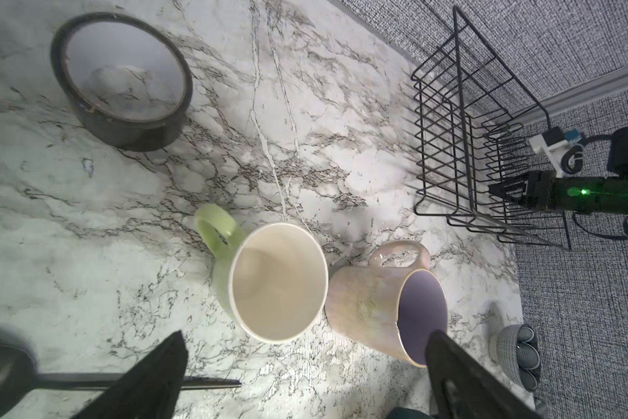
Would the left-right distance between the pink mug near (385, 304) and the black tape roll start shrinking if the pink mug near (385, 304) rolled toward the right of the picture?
No

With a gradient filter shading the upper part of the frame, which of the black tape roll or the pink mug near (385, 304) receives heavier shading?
The black tape roll

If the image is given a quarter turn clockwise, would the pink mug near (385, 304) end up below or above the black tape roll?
Below

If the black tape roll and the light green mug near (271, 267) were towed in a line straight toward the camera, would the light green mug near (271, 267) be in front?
No

